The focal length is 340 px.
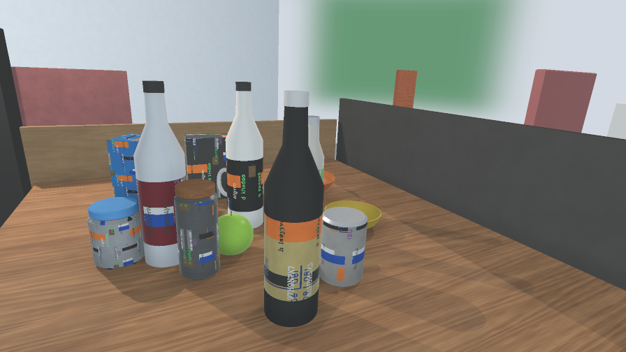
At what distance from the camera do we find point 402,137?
3.425 ft

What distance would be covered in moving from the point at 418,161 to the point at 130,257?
76.7 centimetres

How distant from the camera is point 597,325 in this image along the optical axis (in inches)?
18.78

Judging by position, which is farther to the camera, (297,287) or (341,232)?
(341,232)

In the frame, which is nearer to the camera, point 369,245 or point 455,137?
point 369,245

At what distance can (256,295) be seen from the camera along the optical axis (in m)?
0.512

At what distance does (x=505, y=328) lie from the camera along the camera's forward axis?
1.522ft

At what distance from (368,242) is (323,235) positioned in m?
0.189

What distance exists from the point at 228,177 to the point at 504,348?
0.544 m

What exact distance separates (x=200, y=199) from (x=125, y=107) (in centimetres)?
164.3

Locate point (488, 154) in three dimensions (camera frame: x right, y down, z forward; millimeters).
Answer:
(408, -50, 795)

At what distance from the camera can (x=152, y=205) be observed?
0.540 meters

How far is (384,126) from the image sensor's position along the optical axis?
1.115 meters

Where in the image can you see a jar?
(115, 232)

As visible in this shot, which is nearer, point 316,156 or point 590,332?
point 590,332

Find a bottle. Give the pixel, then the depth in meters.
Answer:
[293,222], 0.407 meters

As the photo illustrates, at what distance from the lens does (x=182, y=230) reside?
514 millimetres

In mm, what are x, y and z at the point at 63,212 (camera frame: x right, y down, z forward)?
(-562, 83, 767)

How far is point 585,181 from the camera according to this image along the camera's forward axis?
2.050 feet
